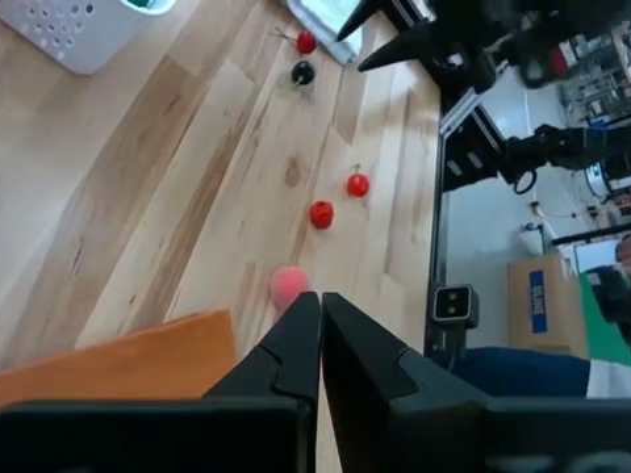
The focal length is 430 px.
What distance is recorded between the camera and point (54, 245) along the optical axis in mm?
232

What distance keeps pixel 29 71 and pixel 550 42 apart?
0.375 metres

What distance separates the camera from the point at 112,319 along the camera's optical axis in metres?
0.245

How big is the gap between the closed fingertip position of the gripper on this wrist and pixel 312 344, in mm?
35

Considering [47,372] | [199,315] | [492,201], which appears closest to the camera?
[47,372]

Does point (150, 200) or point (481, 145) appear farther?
point (481, 145)

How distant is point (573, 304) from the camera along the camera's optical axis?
126.35 inches

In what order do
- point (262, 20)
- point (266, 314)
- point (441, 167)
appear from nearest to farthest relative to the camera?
1. point (266, 314)
2. point (262, 20)
3. point (441, 167)

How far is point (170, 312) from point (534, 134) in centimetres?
83.1

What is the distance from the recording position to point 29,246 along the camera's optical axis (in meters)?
0.222

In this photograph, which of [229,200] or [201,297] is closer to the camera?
[201,297]

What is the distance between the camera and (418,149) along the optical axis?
0.631 meters

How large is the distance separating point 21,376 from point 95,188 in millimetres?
116

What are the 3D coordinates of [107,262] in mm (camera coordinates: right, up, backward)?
(-127, -16, -252)

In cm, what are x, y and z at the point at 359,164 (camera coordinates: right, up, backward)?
(5.0, 8.3, -49.9)

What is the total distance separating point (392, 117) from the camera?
0.595 meters

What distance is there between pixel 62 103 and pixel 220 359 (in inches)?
7.58

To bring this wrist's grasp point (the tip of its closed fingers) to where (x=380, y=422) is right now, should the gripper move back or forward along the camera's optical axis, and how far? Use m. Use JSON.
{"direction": "back", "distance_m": 0.048}

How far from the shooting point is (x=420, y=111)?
2.199 feet

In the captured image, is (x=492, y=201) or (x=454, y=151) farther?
(x=492, y=201)

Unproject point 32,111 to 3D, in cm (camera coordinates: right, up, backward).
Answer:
(-16.8, 7.4, -24.0)

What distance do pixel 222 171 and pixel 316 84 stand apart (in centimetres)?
19.2

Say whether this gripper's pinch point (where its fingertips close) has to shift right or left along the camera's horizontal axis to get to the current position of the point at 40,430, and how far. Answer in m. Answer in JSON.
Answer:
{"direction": "left", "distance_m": 0.025}

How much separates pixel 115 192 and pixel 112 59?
99mm

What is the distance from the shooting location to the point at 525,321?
10.425 ft

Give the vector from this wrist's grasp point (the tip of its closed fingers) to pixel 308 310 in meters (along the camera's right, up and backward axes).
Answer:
(-0.005, 0.004, 0.018)

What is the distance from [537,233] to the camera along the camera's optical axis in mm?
4209
